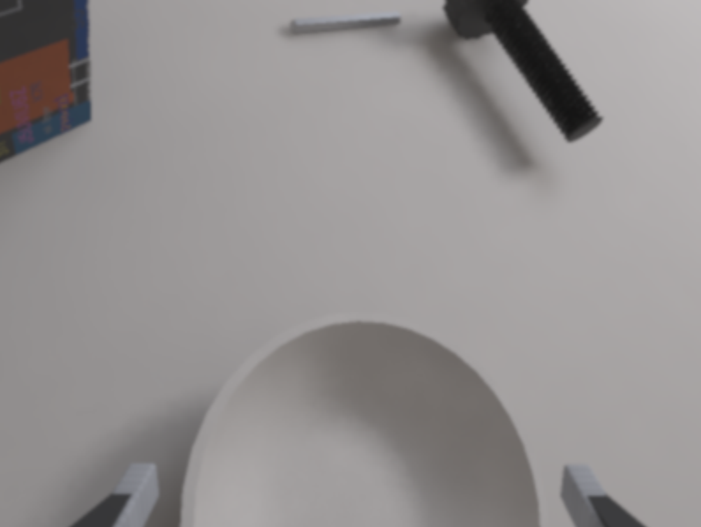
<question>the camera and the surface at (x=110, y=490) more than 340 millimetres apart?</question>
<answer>Nope.</answer>
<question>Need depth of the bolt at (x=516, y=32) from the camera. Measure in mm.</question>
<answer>The bolt at (x=516, y=32) sits about 274 millimetres away.</answer>
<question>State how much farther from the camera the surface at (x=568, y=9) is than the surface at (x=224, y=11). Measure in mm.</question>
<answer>My estimate is 111 millimetres.</answer>
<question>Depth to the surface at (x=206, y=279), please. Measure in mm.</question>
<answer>Maybe 193 millimetres.</answer>
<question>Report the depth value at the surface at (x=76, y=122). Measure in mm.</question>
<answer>That's 196 millimetres.</answer>
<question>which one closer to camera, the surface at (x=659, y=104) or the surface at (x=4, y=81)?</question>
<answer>Going with the surface at (x=4, y=81).</answer>
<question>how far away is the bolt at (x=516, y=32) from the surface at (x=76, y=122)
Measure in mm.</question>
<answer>Best guess: 203 millimetres.</answer>
